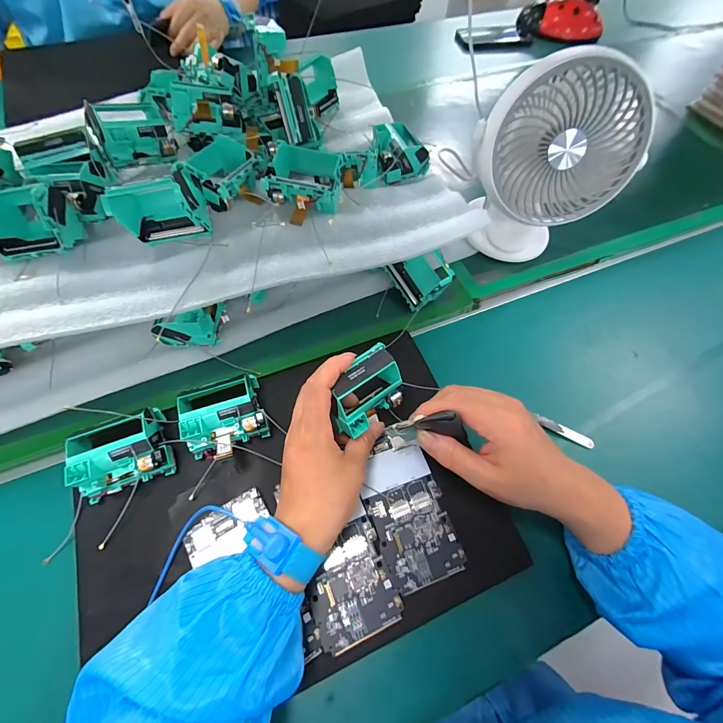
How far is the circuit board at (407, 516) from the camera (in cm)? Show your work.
Edges: (380, 443), (434, 584)
Physical span: about 13.1 cm
Span in pixels = sqrt((434 - 380)^2 + (584 - 443)^2) = 151 px
Focal length: about 350 px
Distance = focal length * physical span / span in pixels = 350 * 13.1 / 151 = 30.4 cm
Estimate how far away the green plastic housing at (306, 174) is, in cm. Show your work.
Edges: (260, 179), (340, 197)
Physical span: about 8.2 cm
Span in pixels = sqrt((340 - 260)^2 + (197 - 179)^2) = 82 px
Distance = focal length * physical span / span in pixels = 350 * 8.2 / 82 = 35.0 cm
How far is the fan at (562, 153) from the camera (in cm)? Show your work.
Edges: (467, 238), (654, 97)
Physical span: about 24.8 cm
Span in pixels = sqrt((654 - 467)^2 + (238 - 97)^2) = 234 px
Distance = focal length * physical span / span in pixels = 350 * 24.8 / 234 = 37.1 cm
